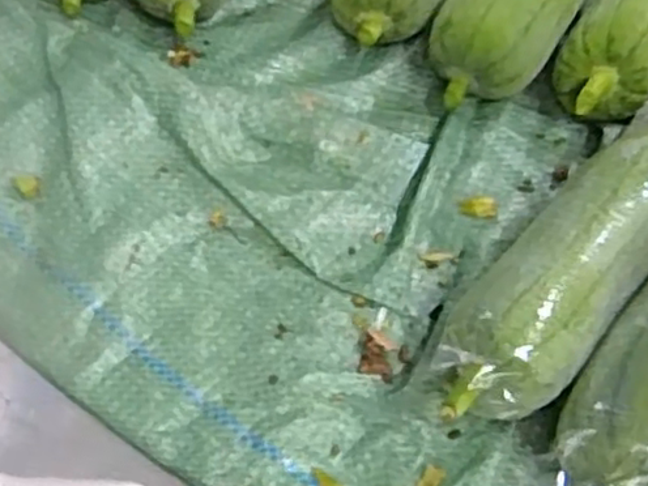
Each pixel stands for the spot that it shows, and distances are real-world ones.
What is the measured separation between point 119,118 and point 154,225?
0.071 meters

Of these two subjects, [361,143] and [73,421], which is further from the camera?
[361,143]

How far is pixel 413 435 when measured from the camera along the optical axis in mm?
418

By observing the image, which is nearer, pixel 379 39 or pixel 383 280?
pixel 383 280

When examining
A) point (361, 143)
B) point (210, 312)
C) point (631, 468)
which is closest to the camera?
point (631, 468)

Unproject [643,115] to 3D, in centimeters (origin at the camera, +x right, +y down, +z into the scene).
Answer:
(17.2, -6.8, 49.1)

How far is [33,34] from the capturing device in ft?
1.767

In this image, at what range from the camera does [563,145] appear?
52.5 cm

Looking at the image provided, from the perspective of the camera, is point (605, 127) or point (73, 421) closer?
point (73, 421)

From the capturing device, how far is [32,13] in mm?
550

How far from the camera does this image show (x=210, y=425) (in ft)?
1.376

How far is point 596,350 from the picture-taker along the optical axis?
0.402 m

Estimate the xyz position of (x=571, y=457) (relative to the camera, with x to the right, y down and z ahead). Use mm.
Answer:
(105, 93, 374)

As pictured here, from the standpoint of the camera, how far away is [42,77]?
52.0cm

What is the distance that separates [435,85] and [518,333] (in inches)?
8.32

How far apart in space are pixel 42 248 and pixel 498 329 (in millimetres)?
254

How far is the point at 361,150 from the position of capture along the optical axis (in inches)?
20.05

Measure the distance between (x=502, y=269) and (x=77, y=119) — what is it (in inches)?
10.10

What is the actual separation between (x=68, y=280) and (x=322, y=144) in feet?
0.551

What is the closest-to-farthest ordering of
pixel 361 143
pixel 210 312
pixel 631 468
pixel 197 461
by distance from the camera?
1. pixel 631 468
2. pixel 197 461
3. pixel 210 312
4. pixel 361 143

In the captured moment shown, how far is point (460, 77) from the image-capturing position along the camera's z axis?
0.520 metres

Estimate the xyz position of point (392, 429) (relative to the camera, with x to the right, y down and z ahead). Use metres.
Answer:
(0.033, 0.092, 0.421)
